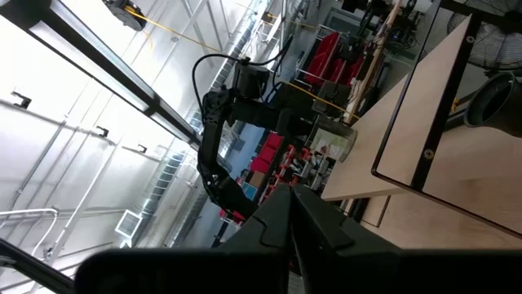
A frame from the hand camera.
need to line up on the black frame rail located at (481, 16), how much each way
(Unit: millimeters) Reply in plain English.
=> Lining the jaws up with the black frame rail located at (481, 16) requires a translation of 210 millimeters to the right and 88 millimeters up.
Tell me whether the jaws would still fall short of the black frame rail located at (481, 16) once pushed 270 millimeters along their axis.
=> No.
